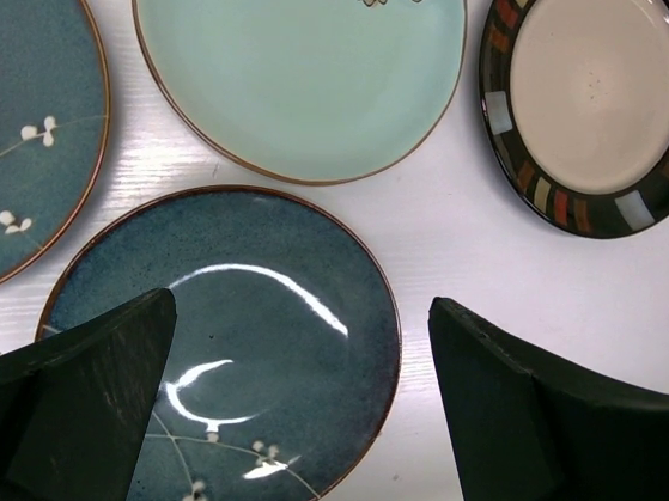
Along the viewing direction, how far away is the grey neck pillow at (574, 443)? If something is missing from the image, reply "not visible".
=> not visible
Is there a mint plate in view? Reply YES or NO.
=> YES
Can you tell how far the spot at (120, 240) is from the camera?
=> approx. 0.246 m
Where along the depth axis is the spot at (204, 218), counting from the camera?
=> approx. 0.261 m
